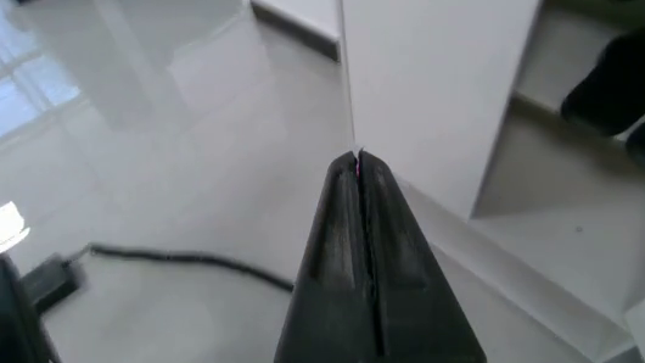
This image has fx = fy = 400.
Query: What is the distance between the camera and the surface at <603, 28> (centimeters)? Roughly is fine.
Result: 46 centimeters
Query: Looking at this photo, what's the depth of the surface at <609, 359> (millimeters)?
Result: 535 millimeters
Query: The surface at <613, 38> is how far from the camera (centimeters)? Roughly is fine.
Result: 45 centimeters
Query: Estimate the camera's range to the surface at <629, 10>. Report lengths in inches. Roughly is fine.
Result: 17 inches
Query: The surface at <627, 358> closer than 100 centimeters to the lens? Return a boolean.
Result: true
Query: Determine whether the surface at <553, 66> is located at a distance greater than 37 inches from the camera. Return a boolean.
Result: false
